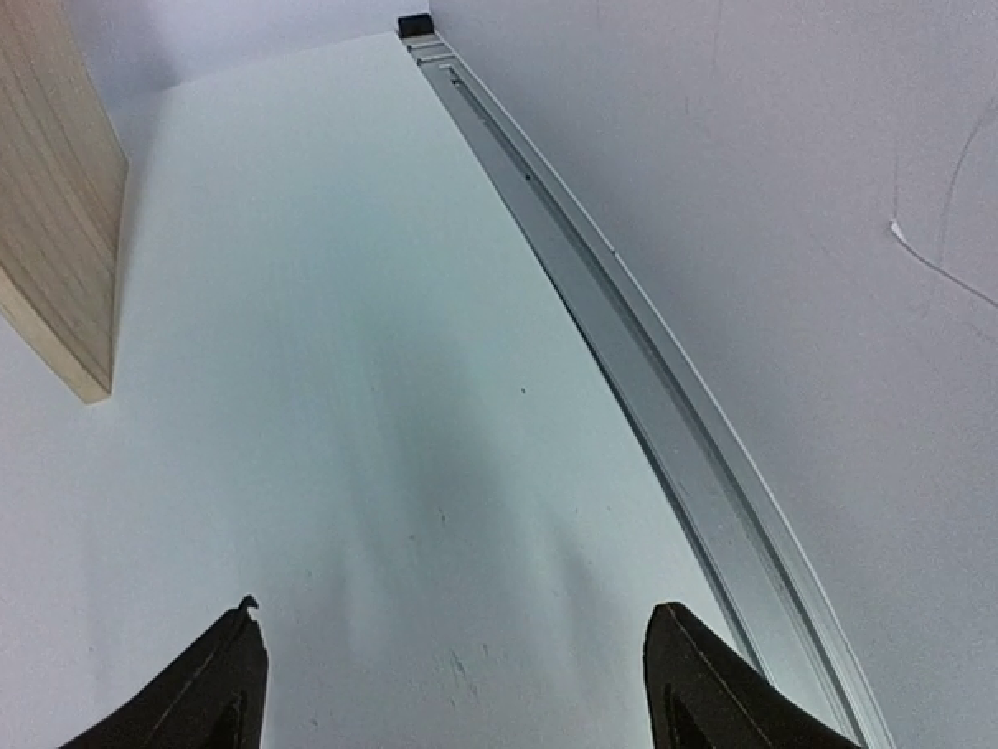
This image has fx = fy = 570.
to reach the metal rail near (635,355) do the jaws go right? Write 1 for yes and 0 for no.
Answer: 1
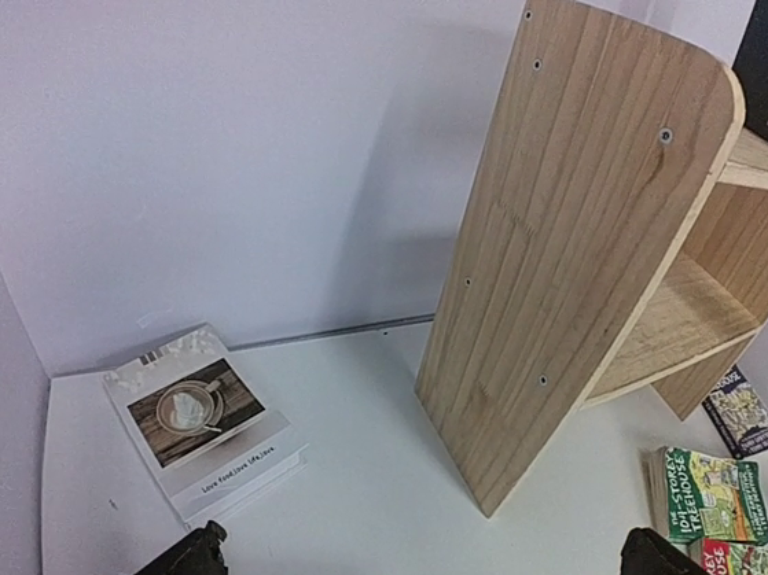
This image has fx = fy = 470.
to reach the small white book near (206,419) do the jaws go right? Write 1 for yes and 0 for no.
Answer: 0
